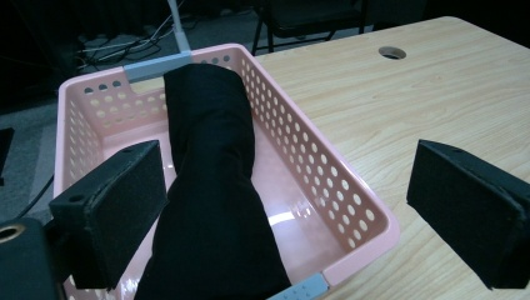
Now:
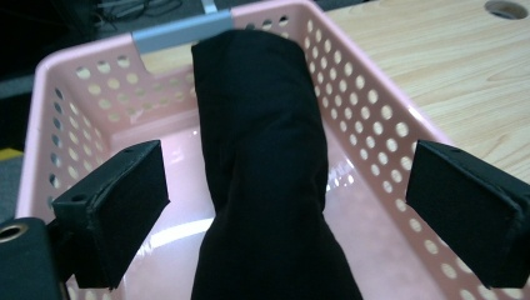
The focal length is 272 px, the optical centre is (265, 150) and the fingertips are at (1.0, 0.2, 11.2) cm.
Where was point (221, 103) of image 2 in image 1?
[181, 107]
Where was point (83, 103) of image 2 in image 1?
[86, 112]
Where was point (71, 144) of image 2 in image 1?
[79, 141]
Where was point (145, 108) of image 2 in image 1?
[130, 117]
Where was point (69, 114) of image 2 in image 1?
[77, 120]
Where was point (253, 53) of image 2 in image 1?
[203, 77]
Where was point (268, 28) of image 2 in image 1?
[216, 63]
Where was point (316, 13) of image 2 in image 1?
[246, 53]
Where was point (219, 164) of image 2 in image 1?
[179, 146]
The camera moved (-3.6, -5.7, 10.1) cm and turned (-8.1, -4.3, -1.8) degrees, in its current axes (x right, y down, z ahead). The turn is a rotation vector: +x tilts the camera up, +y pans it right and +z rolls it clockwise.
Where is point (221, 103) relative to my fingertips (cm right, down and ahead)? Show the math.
Same point in image 1: (181, 107)
Lens distortion: small
With the camera's turn undone = (181, 107) rotated by (8.1, 4.3, 1.8) degrees = (203, 65)
Parallax in y = 65 − 103 = -38 px
Pixels from centre = 65 − 150 = -85 px
Depth = (focal length × move down − pixels from centre × move ahead) ÷ parallax = (272 × (-5.7) − (-85) × 10.1) ÷ (-38) = (-1550.4 − (-858.5)) ÷ (-38) = -691.9 ÷ (-38) = 18.2 cm
Right of the camera = (x − centre x) × depth ÷ focal length = (221 − 265) × 18.2 ÷ 272 = -2.9 cm
Down from the camera = (y − centre y) × depth ÷ focal length = (103 − 150) × 18.2 ÷ 272 = -3.1 cm
Offset = (right, down, depth) − fingertips = (-2.9, -3.1, 18.2) − (1.0, 0.2, 11.2) = (-3.9, -3.3, 7.0) cm
Between the fingers? no
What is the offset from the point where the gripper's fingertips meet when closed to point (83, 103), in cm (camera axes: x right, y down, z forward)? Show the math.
Same point in image 1: (86, 112)
Lens distortion: small
With the camera's turn undone = (86, 112) rotated by (8.1, 4.3, 1.8) degrees = (111, 69)
Parallax in y = 69 − 103 = -34 px
Pixels from centre = 69 − 150 = -81 px
Depth = (focal length × move down − pixels from centre × move ahead) ÷ parallax = (272 × (-5.7) − (-81) × 10.1) ÷ (-34) = (-1550.4 − (-818.1)) ÷ (-34) = -732.3 ÷ (-34) = 21.5 cm
Right of the camera = (x − centre x) × depth ÷ focal length = (83 − 265) × 21.5 ÷ 272 = -14.4 cm
Down from the camera = (y − centre y) × depth ÷ focal length = (103 − 150) × 21.5 ÷ 272 = -3.7 cm
Offset = (right, down, depth) − fingertips = (-14.4, -3.7, 21.5) − (1.0, 0.2, 11.2) = (-15.4, -3.9, 10.3) cm
Between the fingers? no
